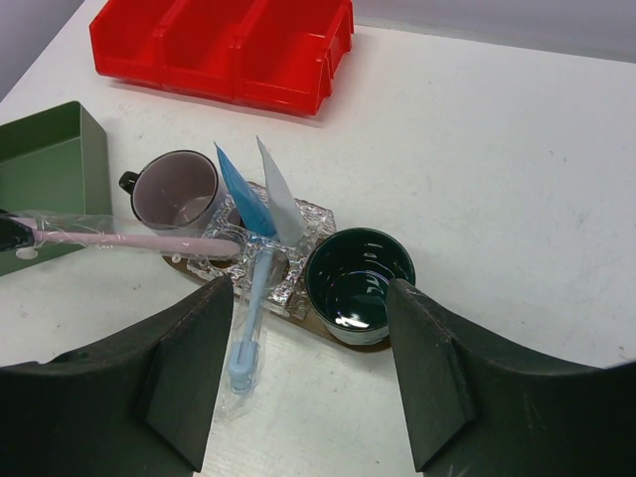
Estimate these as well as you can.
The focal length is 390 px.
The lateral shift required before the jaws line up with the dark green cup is 1.5 in right.
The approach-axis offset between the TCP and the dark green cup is 5.5 in.
